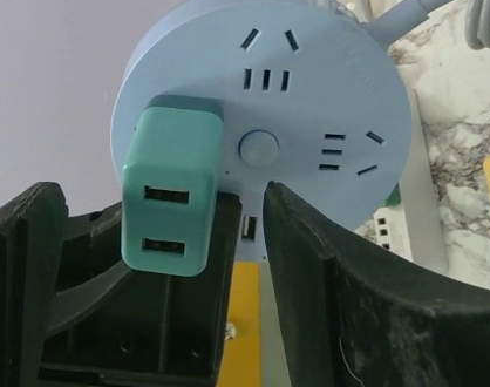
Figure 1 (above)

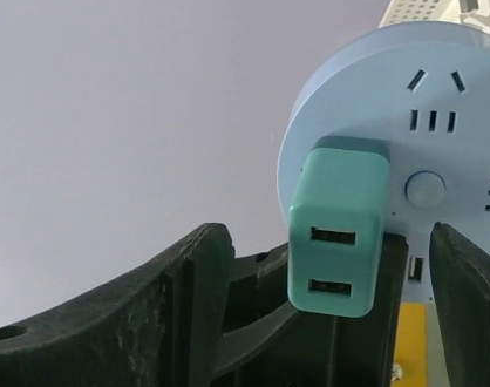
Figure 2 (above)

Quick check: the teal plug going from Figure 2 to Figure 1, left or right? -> Left.
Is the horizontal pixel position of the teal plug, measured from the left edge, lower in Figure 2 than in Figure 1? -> No.
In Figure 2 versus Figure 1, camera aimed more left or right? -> Left.
